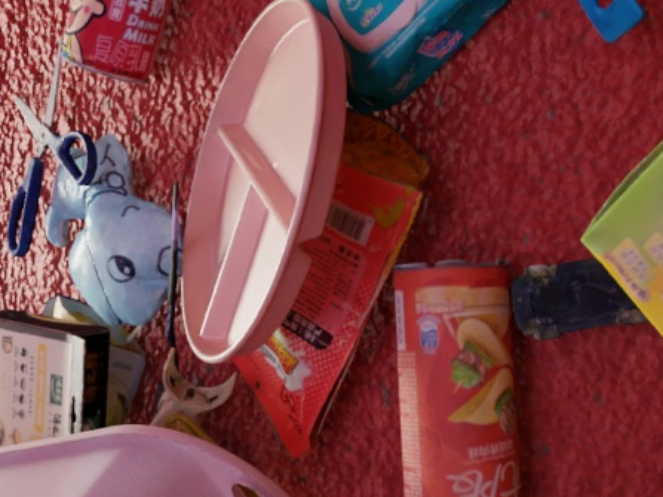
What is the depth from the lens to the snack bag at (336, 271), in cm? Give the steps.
Opposite edges: (399, 133), (267, 416)
True size parallel to the image plane ≈ 19.9 cm
Apparent size = √((399 - 267)² + (416 - 133)²) = 312 px
Focal length ≈ 1360 px
Distance from the camera = focal length · true size / apparent size = 1360 · 19.9 / 312 = 86.7 cm
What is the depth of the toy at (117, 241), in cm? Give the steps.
Opposite edges: (56, 150), (164, 301)
True size parallel to the image plane ≈ 13.5 cm
Apparent size = √((164 - 56)² + (301 - 150)²) = 186 px
Distance from the camera = focal length · true size / apparent size = 1360 · 13.5 / 186 = 98.7 cm
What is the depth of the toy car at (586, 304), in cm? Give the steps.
Opposite edges: (513, 316), (628, 295)
True size parallel to the image plane ≈ 6.5 cm
Apparent size = √((628 - 513)² + (316 - 295)²) = 117 px
Distance from the camera = focal length · true size / apparent size = 1360 · 6.5 / 117 = 75.6 cm
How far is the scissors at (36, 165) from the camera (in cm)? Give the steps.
Opposite edges: (61, 45), (17, 257)
True size parallel to the image plane ≈ 16.2 cm
Apparent size = √((61 - 17)² + (257 - 45)²) = 217 px
Distance from the camera = focal length · true size / apparent size = 1360 · 16.2 / 217 = 101.5 cm
